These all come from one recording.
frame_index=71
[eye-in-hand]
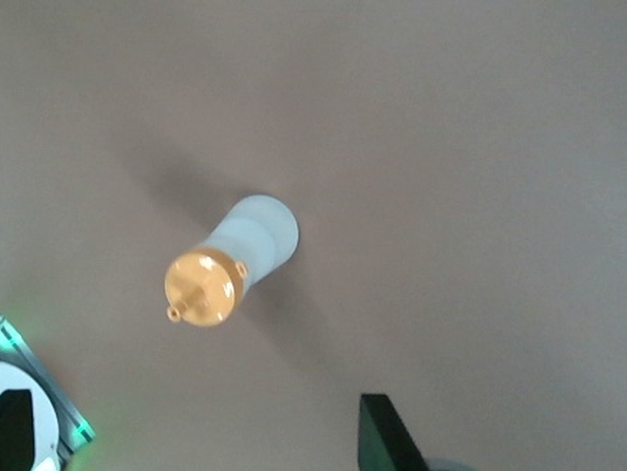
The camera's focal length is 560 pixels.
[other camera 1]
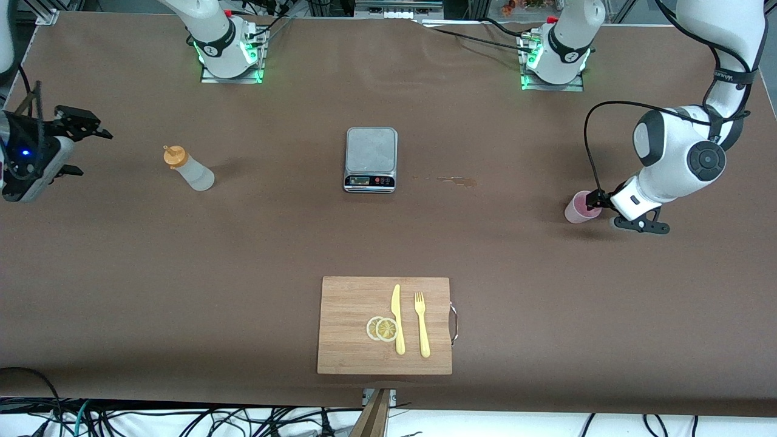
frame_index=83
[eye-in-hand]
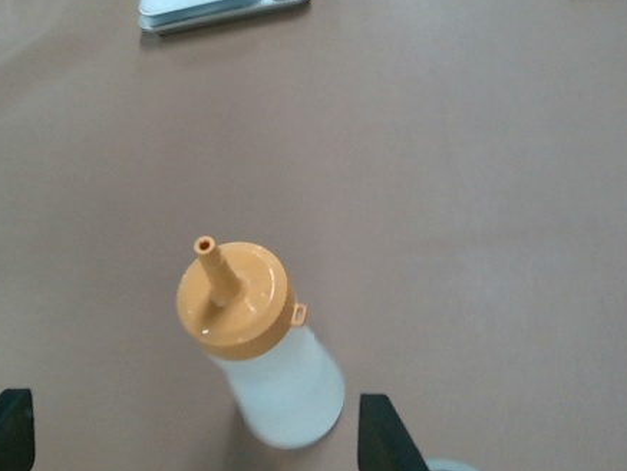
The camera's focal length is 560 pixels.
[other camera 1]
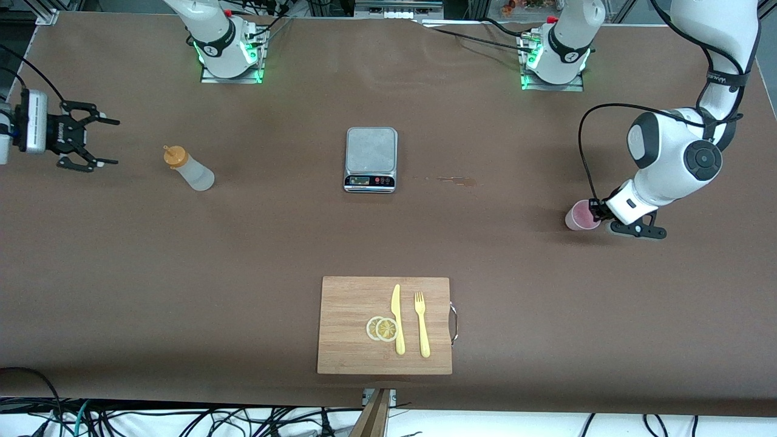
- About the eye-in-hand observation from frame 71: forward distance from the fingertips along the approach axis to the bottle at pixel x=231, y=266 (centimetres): 22.5
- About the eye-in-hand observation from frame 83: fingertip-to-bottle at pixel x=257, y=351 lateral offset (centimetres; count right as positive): 2.1
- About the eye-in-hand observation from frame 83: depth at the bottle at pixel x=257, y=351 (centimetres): 24.8
